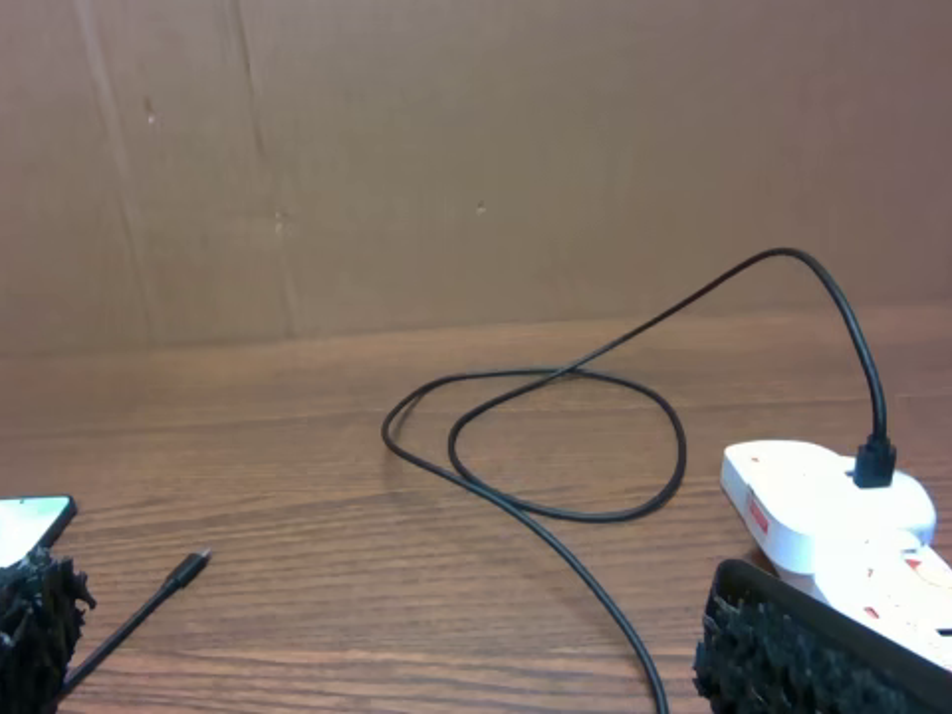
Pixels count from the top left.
Distance of the phone at (2,526) from the gripper fingertips? Use inches.
16.0 inches.
